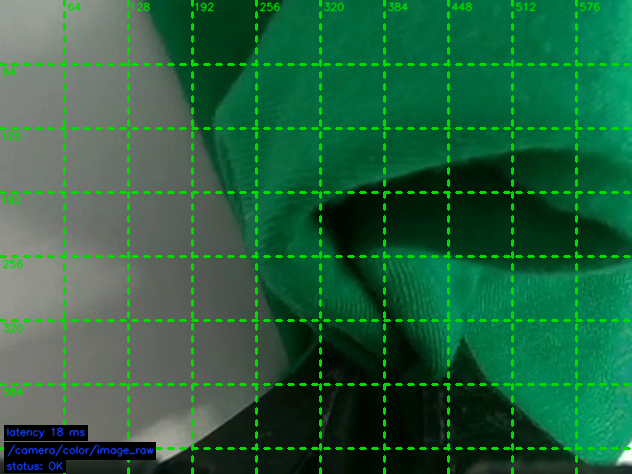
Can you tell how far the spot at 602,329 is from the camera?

In this image, the depth of the spot at 602,329 is roughly 0.173 meters.

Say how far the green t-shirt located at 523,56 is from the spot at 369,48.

A string stretched from the green t-shirt located at 523,56 to the spot at 369,48 would measure 0.019 meters.

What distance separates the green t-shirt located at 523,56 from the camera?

The range from the camera to the green t-shirt located at 523,56 is 0.087 meters.

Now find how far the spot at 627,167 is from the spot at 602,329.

The actual distance between the spot at 602,329 and the spot at 627,167 is close to 0.089 meters.

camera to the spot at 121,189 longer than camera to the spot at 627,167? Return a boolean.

true

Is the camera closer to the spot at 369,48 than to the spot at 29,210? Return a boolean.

true

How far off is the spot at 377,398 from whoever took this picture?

The spot at 377,398 sits 0.112 meters from the camera.

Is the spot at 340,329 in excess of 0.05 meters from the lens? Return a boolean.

true

